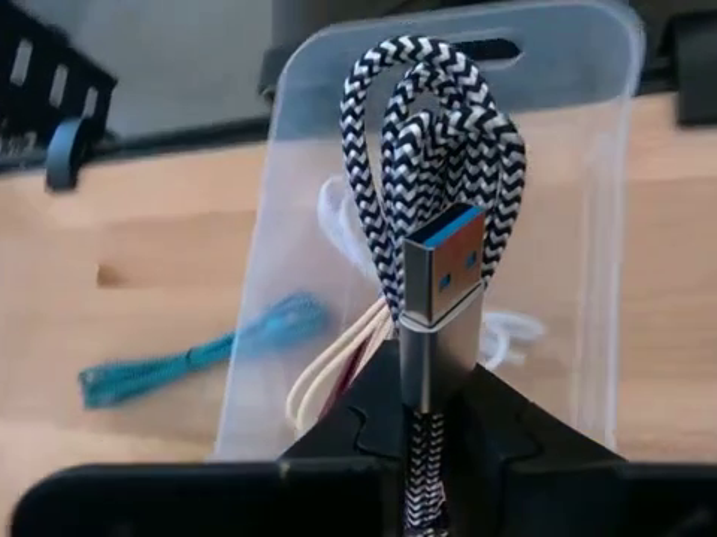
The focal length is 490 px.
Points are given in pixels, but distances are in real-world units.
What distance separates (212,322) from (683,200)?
252 millimetres

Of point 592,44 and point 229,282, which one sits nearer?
point 592,44

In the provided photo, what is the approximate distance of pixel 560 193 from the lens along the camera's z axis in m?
0.233

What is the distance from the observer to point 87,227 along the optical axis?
1.136 ft

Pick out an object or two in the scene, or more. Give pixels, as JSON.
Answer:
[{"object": "black-and-white braided USB cable", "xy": [435, 134]}]

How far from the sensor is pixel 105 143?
36.0cm

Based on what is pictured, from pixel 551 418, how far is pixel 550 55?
0.628ft

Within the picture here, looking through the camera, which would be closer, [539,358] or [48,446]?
[539,358]

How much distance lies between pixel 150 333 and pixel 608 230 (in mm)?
266

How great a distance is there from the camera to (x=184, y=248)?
0.309 m

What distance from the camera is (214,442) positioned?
0.888 feet

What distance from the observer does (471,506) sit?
7.2 cm

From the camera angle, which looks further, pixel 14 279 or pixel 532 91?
pixel 14 279

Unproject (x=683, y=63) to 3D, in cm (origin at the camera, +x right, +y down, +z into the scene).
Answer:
(15.0, -9.5, 21.9)

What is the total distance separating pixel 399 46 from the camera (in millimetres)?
69

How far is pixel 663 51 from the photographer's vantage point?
230 mm

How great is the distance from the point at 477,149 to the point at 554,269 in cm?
17.8

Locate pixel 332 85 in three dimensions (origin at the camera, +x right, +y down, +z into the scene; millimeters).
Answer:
(-13, -91, 240)
